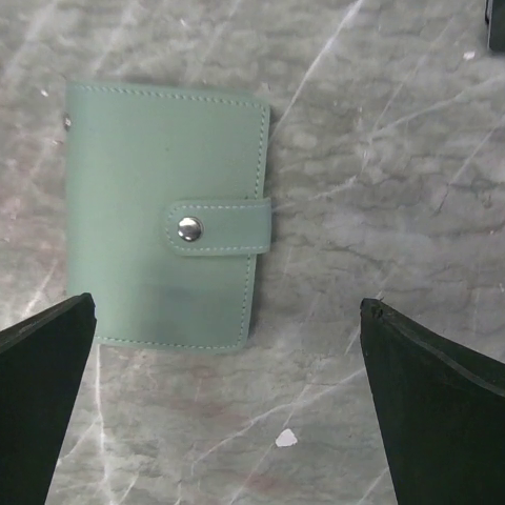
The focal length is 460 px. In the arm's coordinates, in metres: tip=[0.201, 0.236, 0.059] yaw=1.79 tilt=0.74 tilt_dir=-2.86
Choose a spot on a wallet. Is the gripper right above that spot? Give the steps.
Wallet: at (168, 207)
Going straight down, the gripper lands at: (232, 282)
Error right in the image ~ -0.026 m
Error up in the image ~ 0.031 m
Image right, in the arm's axes = (cos(yaw), sin(yaw)) = (cos(1.79), sin(1.79)) = (-0.217, 0.976)
Image up, in the arm's axes = (-sin(yaw), cos(yaw)) = (-0.976, -0.217)
Move = error right * image right + error up * image up = -0.026 * (-0.217, 0.976) + 0.031 * (-0.976, -0.217) = (-0.025, -0.032) m
New position = tip + move = (0.201, 0.236) + (-0.025, -0.032) = (0.176, 0.204) m
Distance to move = sqrt((-0.025)**2 + (-0.032)**2) = 0.041 m
Lined up (within 0.02 m)? 0.041 >= 0.02, so no
